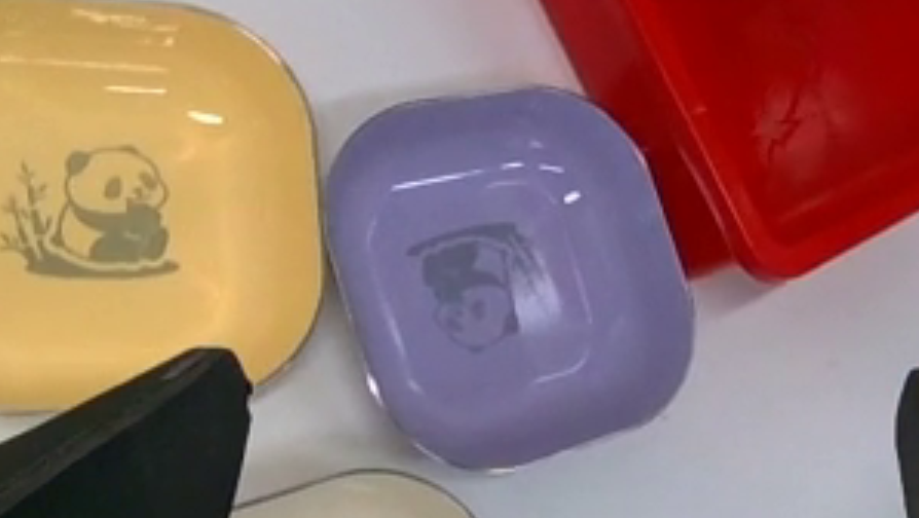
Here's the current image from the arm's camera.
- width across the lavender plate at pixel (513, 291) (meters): 0.133
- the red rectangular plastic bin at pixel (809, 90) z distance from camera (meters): 0.609
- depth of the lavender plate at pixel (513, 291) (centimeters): 49.7
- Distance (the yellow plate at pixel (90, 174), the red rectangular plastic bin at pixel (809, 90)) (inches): 13.4
